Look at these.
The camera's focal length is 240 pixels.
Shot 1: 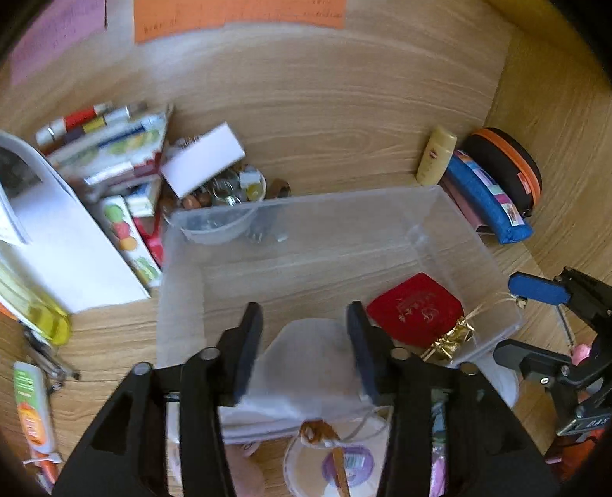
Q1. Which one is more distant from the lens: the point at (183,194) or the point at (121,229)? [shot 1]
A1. The point at (183,194).

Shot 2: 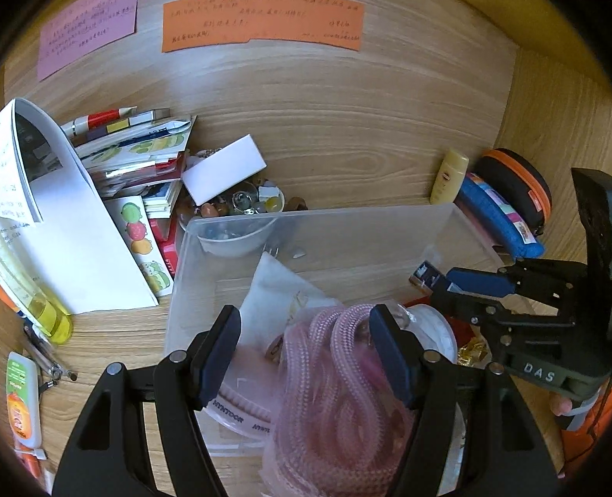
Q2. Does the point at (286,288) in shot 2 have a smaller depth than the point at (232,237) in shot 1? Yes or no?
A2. Yes.

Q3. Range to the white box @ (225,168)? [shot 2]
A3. Around 188 mm.

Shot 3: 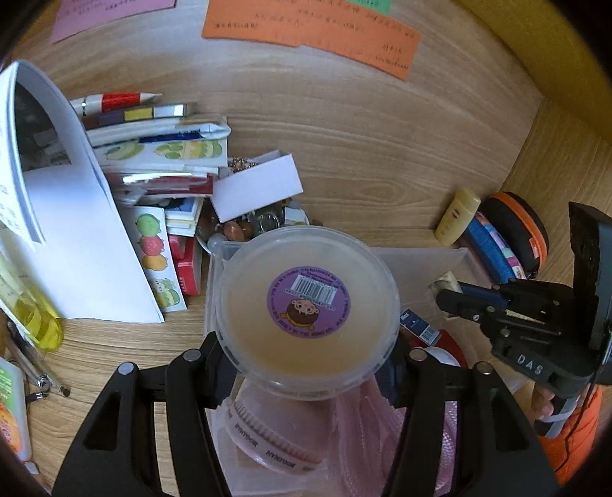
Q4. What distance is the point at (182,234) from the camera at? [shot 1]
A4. Around 182 mm.

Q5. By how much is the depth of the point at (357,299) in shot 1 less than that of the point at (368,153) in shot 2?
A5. 75 mm.

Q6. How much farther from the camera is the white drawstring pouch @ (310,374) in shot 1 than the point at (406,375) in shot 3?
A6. 38 mm.

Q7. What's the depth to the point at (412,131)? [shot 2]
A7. Around 284 mm.

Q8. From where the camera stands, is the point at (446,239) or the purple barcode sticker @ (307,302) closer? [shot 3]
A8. The purple barcode sticker @ (307,302).

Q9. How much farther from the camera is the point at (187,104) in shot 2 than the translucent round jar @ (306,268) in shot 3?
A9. 107 mm.

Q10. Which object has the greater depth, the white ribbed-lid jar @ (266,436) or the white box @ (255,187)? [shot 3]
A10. The white box.

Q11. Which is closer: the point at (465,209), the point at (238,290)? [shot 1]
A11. The point at (238,290).

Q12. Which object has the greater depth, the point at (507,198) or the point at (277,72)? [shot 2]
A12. The point at (507,198).

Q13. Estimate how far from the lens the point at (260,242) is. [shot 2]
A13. Around 208 mm.

